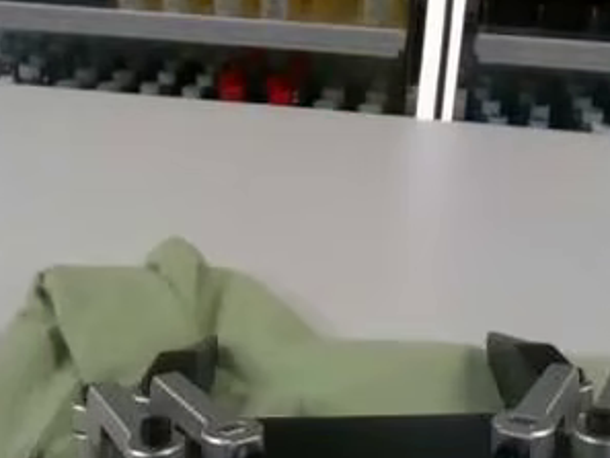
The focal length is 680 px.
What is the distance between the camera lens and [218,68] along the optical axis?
121.6cm

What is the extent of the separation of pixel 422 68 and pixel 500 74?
353mm

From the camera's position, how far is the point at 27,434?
0.719 feet

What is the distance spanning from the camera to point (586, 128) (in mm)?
998

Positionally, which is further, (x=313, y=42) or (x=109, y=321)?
(x=313, y=42)

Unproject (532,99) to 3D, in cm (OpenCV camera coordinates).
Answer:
(38.5, -21.8, 112.3)

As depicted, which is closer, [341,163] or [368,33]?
[341,163]

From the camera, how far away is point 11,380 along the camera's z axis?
23.8cm

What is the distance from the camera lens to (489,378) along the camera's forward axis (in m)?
0.255

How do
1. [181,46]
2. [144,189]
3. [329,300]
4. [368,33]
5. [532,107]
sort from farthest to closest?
[181,46] → [532,107] → [368,33] → [144,189] → [329,300]

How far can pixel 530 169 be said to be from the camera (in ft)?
1.279

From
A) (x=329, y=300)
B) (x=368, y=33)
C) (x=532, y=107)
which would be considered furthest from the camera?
(x=532, y=107)

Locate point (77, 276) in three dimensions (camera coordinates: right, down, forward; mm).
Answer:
(-88, 18, 271)

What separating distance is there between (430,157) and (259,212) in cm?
11.7

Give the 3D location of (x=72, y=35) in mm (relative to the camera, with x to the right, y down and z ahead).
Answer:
(-422, -353, 1255)

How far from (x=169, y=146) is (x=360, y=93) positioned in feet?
2.619

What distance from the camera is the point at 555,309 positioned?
281 mm

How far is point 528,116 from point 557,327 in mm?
902

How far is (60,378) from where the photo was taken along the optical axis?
25.8 cm

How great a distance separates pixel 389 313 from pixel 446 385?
0.038 m

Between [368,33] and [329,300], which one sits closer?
[329,300]

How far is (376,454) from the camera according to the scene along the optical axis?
0.162 metres

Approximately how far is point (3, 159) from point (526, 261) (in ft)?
0.953
